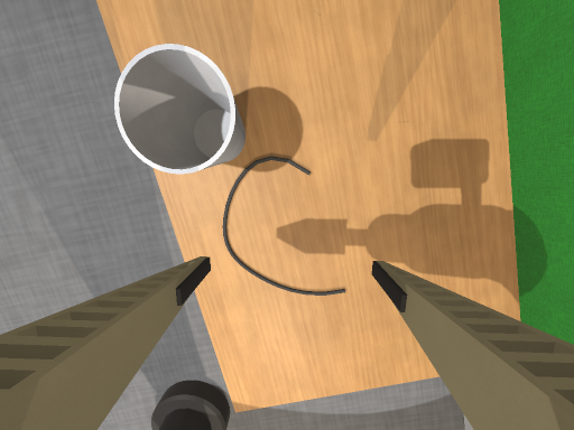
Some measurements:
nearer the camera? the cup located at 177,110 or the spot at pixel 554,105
The cup located at 177,110
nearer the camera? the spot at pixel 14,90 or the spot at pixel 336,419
The spot at pixel 14,90
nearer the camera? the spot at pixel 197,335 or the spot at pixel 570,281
The spot at pixel 197,335
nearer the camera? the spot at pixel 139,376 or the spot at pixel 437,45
The spot at pixel 437,45
